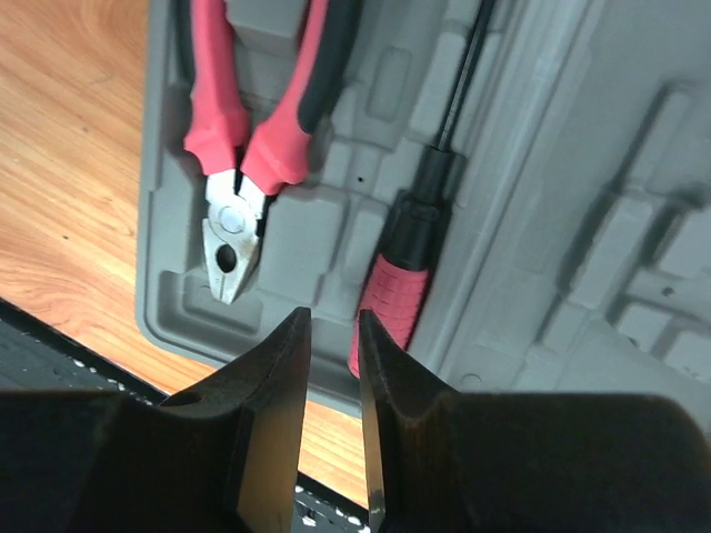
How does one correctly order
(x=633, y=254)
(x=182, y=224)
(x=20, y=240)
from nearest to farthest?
(x=633, y=254)
(x=182, y=224)
(x=20, y=240)

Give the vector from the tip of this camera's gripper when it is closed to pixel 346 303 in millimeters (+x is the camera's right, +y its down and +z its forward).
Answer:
(4, -3, 26)

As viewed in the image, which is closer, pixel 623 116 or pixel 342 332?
pixel 623 116

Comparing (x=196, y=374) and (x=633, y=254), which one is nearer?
(x=633, y=254)

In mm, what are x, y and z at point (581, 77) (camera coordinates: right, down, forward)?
(67, -55, 125)

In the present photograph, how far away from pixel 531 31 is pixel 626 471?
12.6 centimetres

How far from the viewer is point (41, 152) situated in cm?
19.5

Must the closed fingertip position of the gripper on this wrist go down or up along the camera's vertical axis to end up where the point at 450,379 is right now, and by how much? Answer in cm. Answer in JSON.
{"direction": "down", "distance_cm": 3.1}

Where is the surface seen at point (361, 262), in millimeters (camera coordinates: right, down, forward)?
(3, 0, 163)

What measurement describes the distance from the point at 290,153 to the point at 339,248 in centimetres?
4.0

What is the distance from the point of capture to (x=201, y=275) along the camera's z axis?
19.0 centimetres

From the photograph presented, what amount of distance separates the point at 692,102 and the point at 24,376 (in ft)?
1.128

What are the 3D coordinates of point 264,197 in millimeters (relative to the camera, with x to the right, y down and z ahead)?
(-32, -24, 158)

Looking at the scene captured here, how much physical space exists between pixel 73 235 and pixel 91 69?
79mm

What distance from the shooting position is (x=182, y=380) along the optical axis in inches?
9.01

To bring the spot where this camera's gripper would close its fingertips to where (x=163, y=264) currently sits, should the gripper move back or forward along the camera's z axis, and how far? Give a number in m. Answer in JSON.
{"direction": "forward", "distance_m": 0.028}

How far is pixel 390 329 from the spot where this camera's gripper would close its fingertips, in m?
0.025

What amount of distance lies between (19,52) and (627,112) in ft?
0.771

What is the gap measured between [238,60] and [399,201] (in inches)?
3.04

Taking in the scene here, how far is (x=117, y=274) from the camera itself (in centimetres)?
21.2

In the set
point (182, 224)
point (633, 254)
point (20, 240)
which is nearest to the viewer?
point (633, 254)

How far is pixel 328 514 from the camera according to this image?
9.66 inches

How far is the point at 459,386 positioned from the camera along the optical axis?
0.190 meters

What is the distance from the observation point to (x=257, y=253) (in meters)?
0.169

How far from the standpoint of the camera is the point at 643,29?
0.424 feet

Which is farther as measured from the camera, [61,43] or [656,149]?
[61,43]

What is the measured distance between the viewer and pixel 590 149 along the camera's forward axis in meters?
0.144
